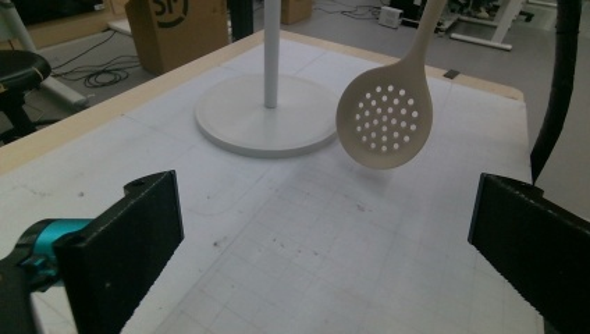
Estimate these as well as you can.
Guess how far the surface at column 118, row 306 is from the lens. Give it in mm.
63

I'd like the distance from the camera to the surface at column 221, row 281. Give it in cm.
24.6

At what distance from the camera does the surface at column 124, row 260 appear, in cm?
6.5

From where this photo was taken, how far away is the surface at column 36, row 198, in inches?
11.8

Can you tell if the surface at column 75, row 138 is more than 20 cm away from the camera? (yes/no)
Yes

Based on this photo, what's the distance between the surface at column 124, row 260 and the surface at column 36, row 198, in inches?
12.7

